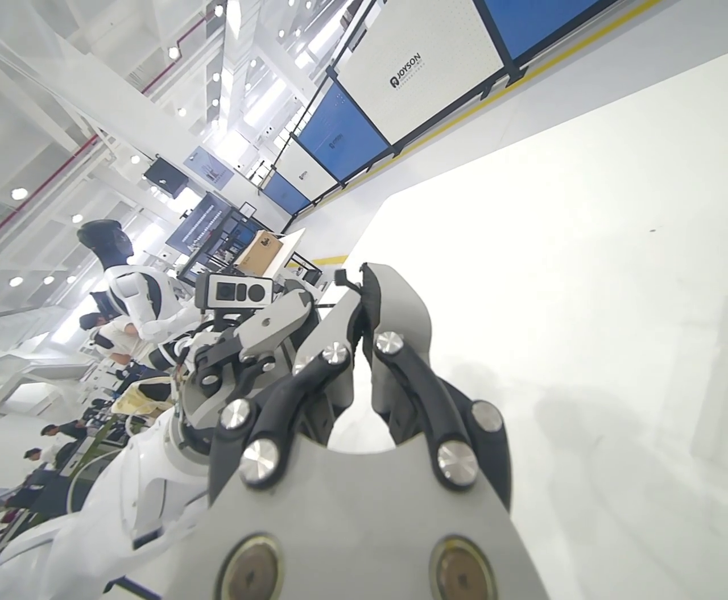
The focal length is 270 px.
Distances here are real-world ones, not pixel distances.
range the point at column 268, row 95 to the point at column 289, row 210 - 2.05 metres
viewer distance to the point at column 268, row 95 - 4.62 metres
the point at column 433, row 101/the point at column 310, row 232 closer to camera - The point at column 433, row 101
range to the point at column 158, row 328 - 1.32 metres
